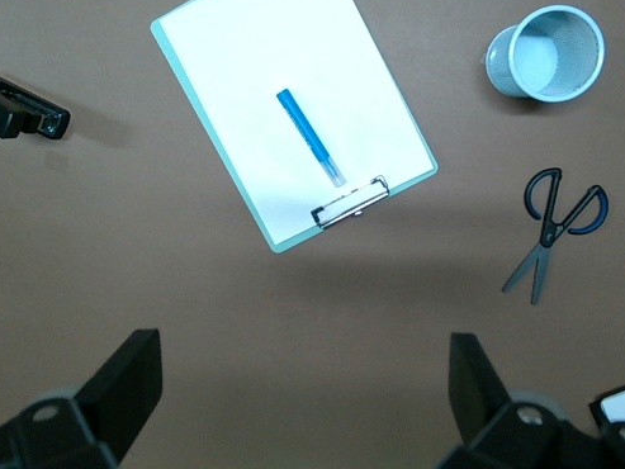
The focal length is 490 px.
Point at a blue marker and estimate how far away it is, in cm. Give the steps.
Location: (284, 95)
Opposite edges: (281, 91), (341, 184)
Span in pixels = sqrt((341 - 281)^2 + (184 - 91)^2) = 111 px
Actual span: about 12.7 cm
Distance = focal length * actual span / span in pixels = 490 * 12.7 / 111 = 56.1 cm
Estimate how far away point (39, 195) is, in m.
0.60
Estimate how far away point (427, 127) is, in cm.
56.8
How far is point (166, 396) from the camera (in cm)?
61.9
